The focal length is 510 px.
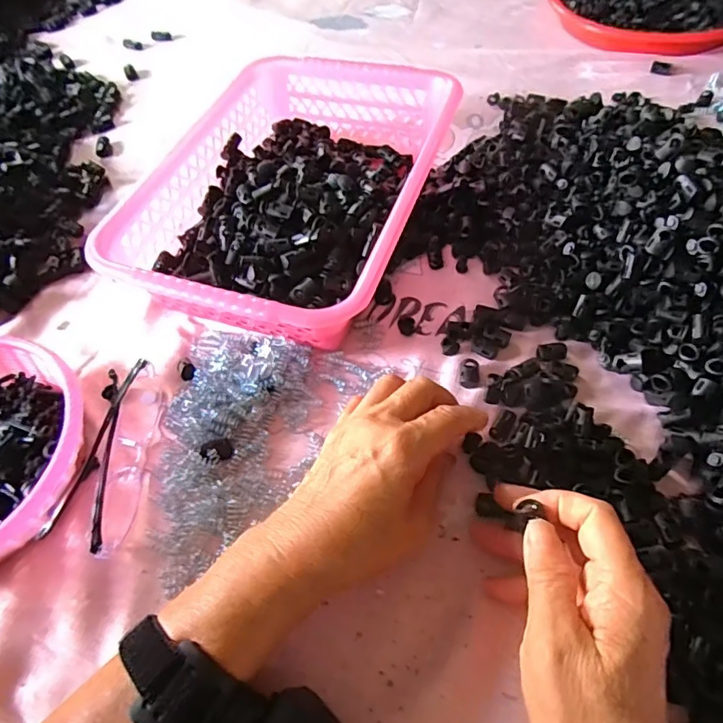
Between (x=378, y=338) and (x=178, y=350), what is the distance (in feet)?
0.510

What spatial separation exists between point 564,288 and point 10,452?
0.401 m

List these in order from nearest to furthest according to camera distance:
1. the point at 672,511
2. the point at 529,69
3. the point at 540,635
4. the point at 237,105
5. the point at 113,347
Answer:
the point at 540,635
the point at 672,511
the point at 113,347
the point at 237,105
the point at 529,69

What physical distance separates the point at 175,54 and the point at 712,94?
2.113 feet

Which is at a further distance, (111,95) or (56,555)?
(111,95)

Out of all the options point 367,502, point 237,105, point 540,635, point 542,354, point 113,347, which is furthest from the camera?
point 237,105

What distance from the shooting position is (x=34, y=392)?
0.369 metres

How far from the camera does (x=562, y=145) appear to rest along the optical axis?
1.478ft

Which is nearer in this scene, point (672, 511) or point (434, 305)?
point (672, 511)

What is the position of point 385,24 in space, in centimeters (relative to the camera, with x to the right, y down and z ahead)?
(3.2, -45.3, 68.9)

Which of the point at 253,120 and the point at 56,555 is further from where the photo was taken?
the point at 253,120

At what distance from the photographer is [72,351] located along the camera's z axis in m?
0.405

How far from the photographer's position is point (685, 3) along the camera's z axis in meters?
0.588

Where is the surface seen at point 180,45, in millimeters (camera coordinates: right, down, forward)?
(-247, -430, 699)

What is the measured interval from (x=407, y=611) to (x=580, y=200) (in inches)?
12.88

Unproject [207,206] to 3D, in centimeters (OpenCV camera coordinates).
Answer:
(-13.2, -13.3, 43.9)

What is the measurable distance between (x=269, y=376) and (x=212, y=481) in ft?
0.264

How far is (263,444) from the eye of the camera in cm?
34.9

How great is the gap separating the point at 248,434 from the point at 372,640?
0.490 feet

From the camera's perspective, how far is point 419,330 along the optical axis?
399 millimetres

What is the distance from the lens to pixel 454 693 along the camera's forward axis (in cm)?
26.1

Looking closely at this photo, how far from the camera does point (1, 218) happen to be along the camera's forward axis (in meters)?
0.464

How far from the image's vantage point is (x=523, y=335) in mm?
388
